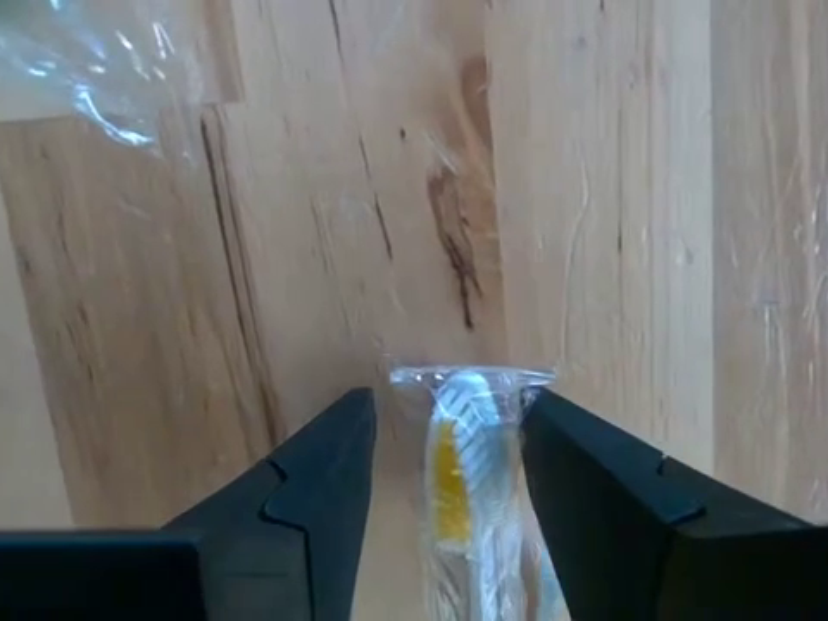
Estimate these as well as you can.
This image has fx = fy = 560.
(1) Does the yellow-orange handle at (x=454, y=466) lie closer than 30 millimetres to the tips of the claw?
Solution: Yes
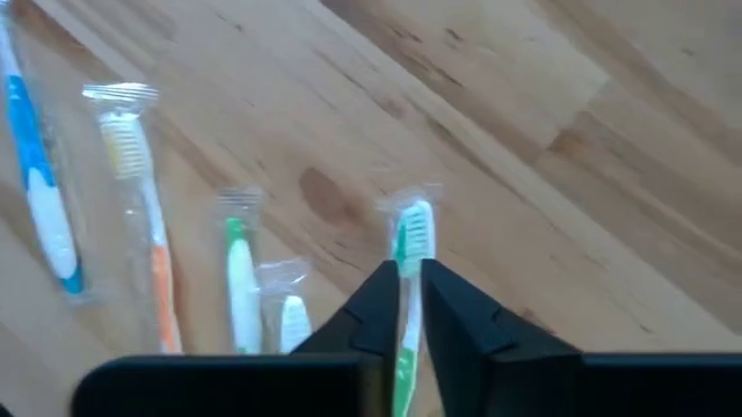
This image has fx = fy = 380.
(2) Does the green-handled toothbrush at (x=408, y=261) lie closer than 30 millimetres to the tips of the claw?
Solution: No
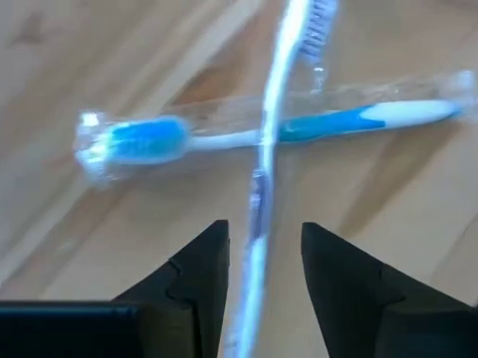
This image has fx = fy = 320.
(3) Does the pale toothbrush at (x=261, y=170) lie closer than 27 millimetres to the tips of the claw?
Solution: No
